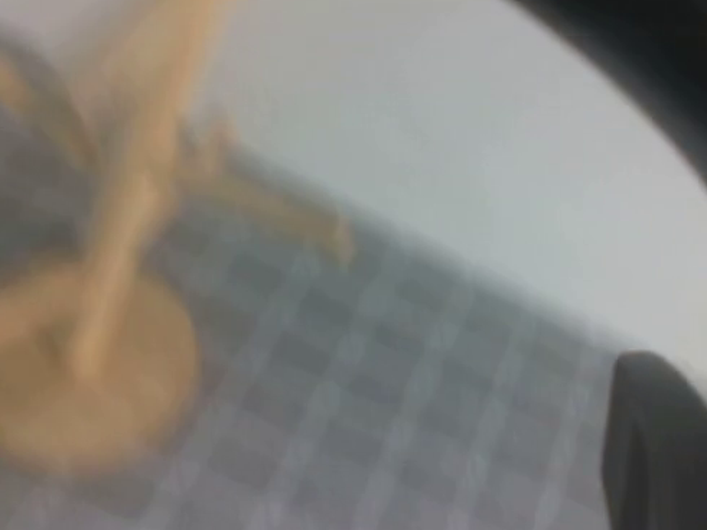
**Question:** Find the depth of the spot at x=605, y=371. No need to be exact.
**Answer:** Somewhere near 54 cm.

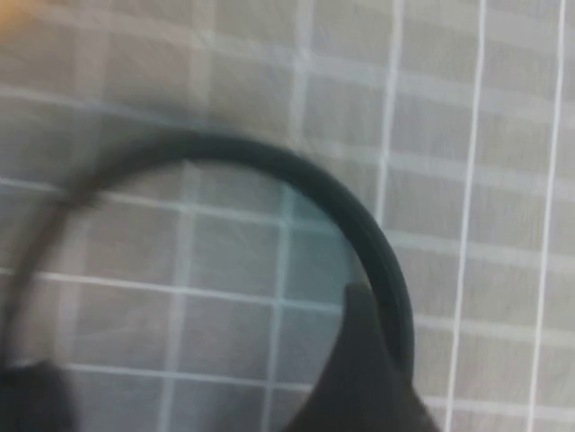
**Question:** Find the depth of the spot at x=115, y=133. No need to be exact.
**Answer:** Somewhere near 28 cm.

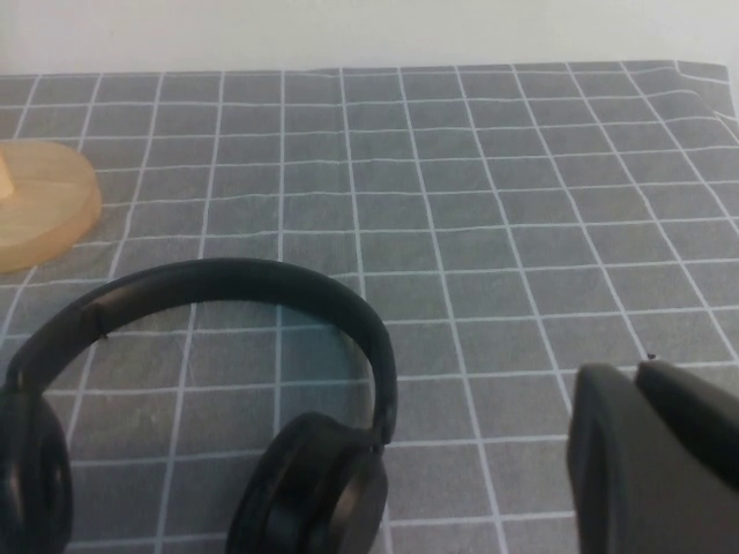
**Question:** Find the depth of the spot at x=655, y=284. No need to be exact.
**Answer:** Somewhere near 45 cm.

